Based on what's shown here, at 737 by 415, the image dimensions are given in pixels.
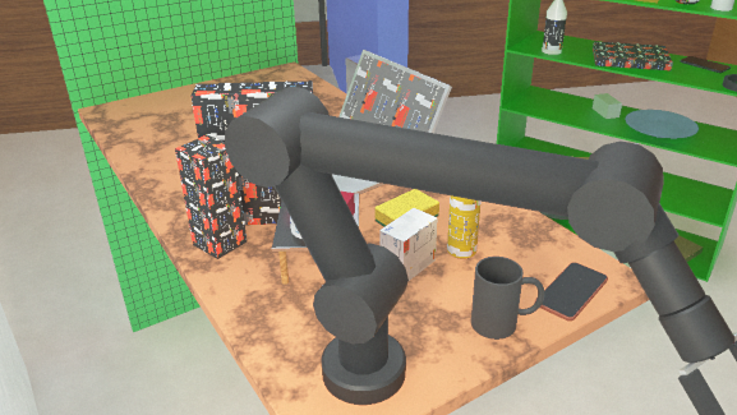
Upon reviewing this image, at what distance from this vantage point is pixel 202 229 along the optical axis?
45.75 inches

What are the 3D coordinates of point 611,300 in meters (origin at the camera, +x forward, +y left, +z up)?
(1.061, -0.393, -0.151)

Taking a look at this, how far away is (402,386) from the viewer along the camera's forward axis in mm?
917

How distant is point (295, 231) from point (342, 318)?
0.862ft

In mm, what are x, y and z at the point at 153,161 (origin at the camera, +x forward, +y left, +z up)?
(1494, 490, 105)

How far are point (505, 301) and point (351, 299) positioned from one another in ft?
0.878

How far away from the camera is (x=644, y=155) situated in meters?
0.735

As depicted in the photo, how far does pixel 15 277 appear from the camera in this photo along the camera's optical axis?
7.989 ft

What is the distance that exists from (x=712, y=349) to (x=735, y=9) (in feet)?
5.499

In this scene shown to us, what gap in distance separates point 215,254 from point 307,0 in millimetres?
1911

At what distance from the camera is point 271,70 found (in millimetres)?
1981

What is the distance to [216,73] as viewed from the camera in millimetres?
1923

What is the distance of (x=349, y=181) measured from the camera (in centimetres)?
137.7

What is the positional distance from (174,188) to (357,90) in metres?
0.498

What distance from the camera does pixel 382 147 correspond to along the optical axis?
2.426 feet

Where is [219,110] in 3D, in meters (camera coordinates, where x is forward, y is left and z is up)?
(1.136, 0.260, 0.169)

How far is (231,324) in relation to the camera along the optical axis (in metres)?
1.029
